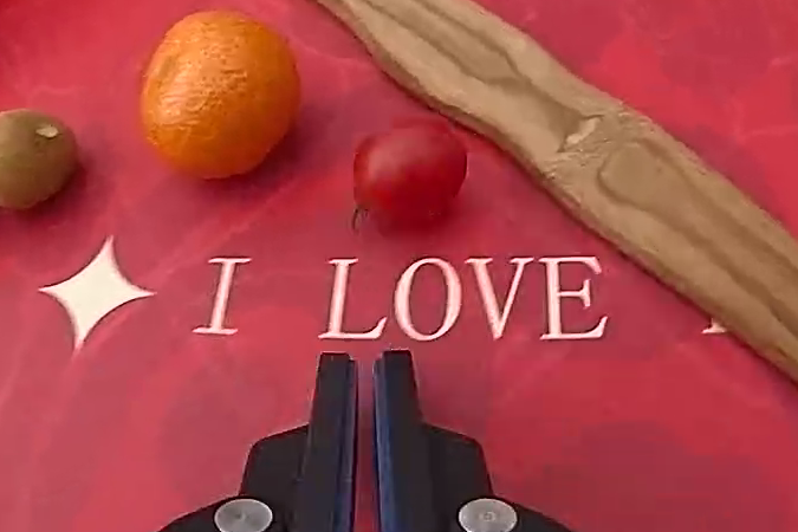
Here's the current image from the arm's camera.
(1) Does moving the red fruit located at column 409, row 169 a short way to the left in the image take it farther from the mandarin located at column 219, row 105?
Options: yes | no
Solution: no
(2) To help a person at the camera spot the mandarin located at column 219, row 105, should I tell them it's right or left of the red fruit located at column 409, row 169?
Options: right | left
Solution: left
